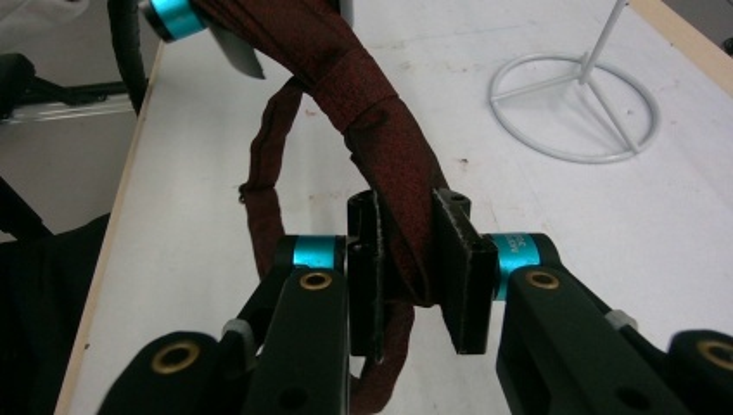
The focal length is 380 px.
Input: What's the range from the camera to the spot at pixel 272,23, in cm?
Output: It's roughly 8.1 cm from the lens.
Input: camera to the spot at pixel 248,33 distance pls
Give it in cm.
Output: The camera is 8.3 cm from the spot at pixel 248,33.
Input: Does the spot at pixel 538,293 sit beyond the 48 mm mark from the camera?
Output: yes
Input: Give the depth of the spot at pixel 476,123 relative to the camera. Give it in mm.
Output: Close to 313 mm.
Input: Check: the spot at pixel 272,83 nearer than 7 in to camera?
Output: no
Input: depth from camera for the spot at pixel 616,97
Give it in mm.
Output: About 326 mm from the camera.
